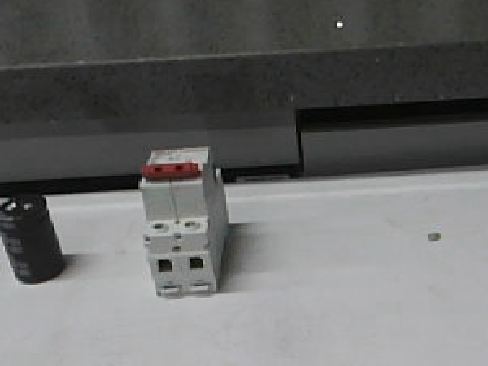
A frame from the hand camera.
1. real length of the black cylinder? Answer in a sentence.
It comes to about 5.3 cm.
